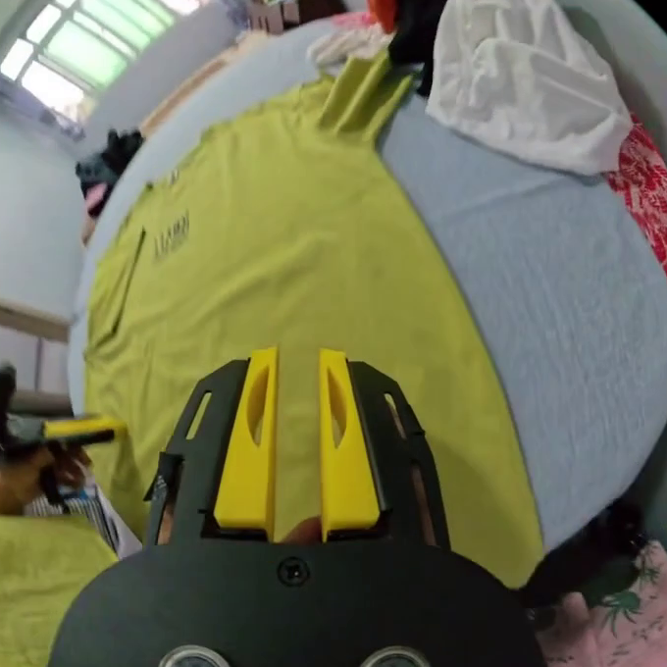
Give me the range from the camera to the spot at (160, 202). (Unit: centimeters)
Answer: 55.9 centimeters
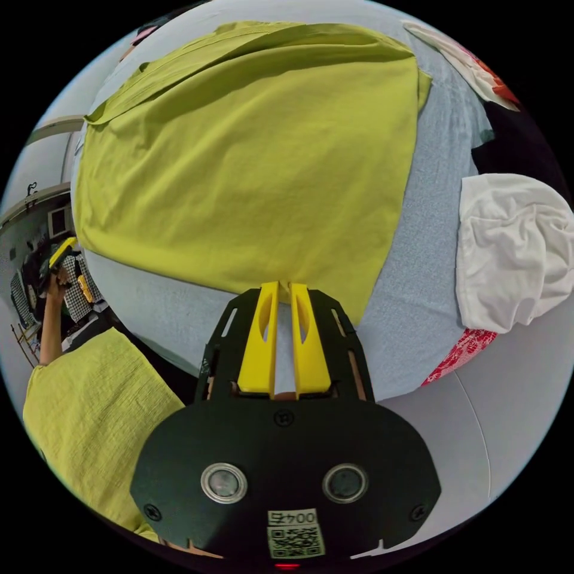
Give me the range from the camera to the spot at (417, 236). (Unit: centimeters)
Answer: 16.8 centimeters
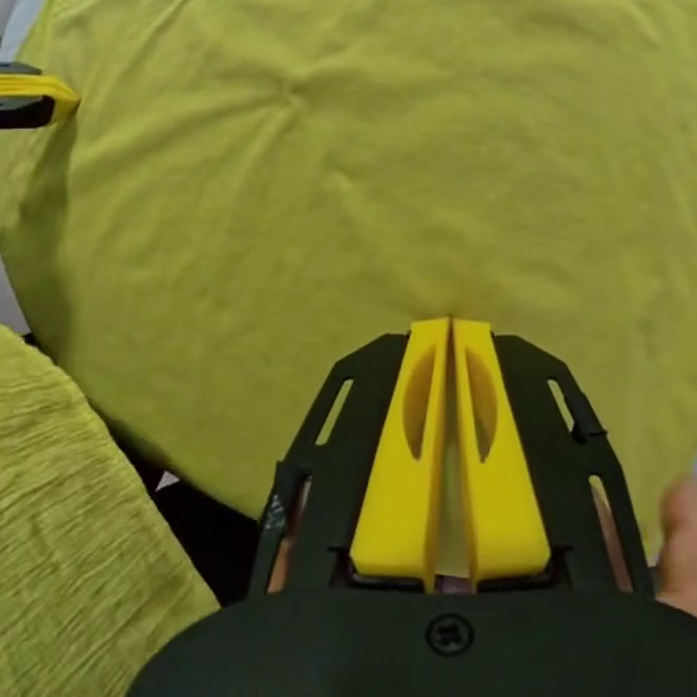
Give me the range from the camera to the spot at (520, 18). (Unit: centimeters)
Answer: 17.8 centimeters
